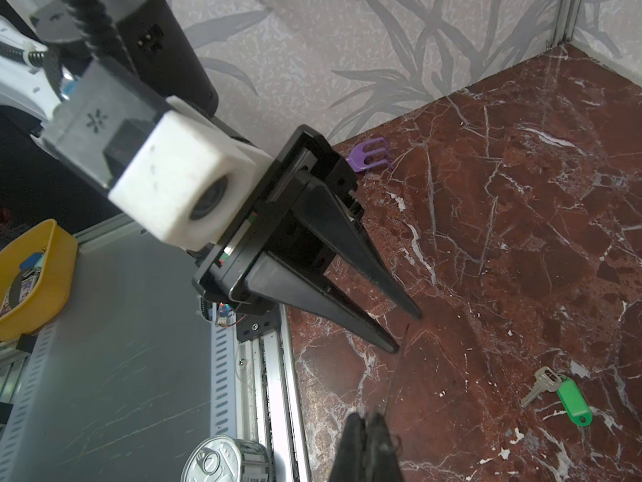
- Depth check: which is nearer the camera, the surface at (128, 267) or the surface at (417, 442)?
- The surface at (417, 442).
- Please estimate how far the red marble floor at pixel (607, 204) lies from the surface at (487, 13).
- About 452 millimeters.
- Range to the surface at (11, 432)?
- About 594 millimeters.
- Guess how far the surface at (272, 435) is from the lens.
- About 429 millimeters.
- how far away is the red marble floor at pixel (607, 204) from the camera in this shot
- About 416 millimeters.
